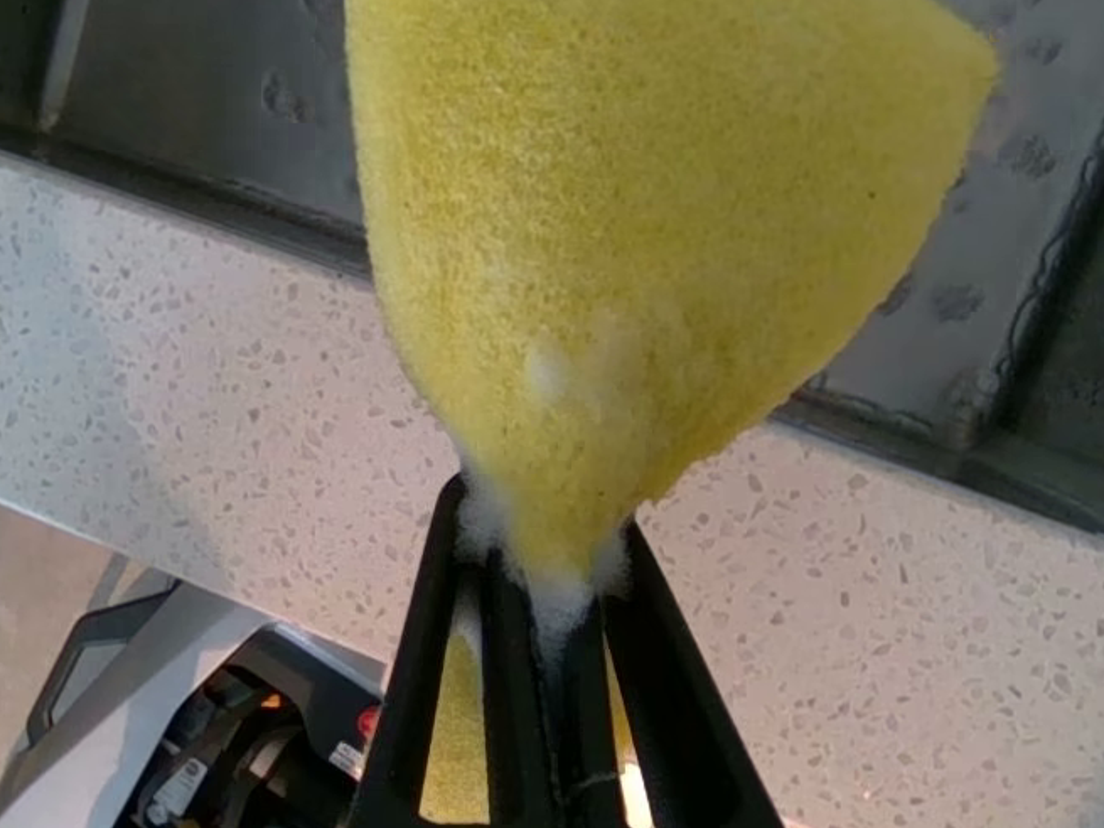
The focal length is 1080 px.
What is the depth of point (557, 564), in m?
0.101
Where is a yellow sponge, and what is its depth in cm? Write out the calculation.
Location: (666, 113)
Opposite edges: (373, 258), (909, 258)
Apparent size = 909 - 373 = 536 px
True size ≈ 4.9 cm
Distance = focal length × true size / apparent size = 1080 × 4.9 / 536 = 9.9 cm
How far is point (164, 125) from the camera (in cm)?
54.4
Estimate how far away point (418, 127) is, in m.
0.095
